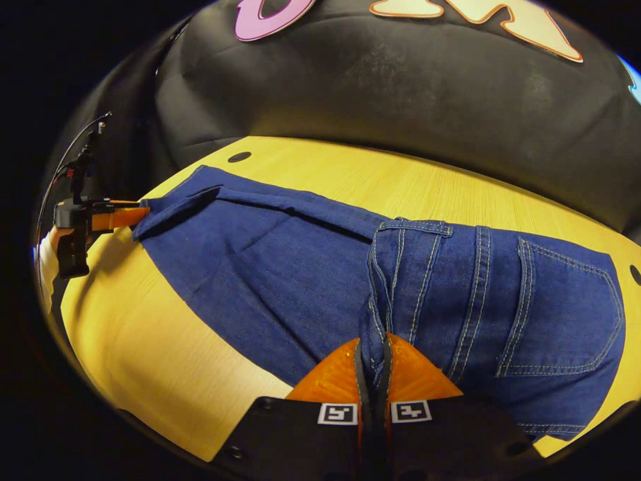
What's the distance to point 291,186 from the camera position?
347 mm
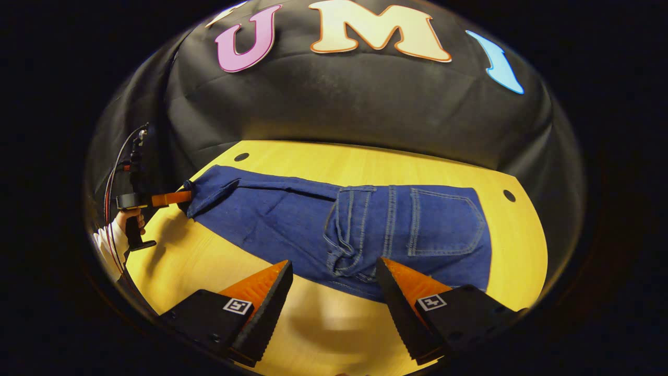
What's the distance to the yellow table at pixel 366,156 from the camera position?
448 mm
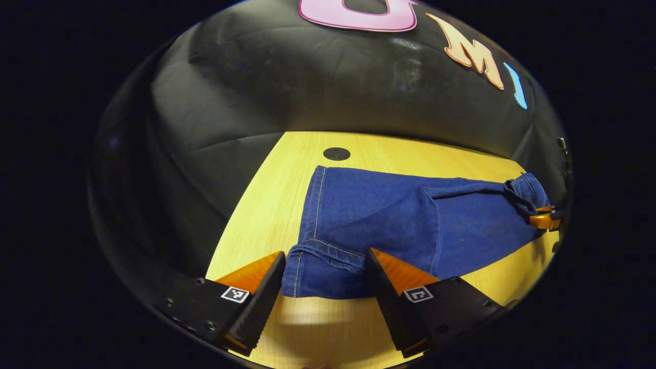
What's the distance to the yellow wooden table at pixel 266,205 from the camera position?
197 mm
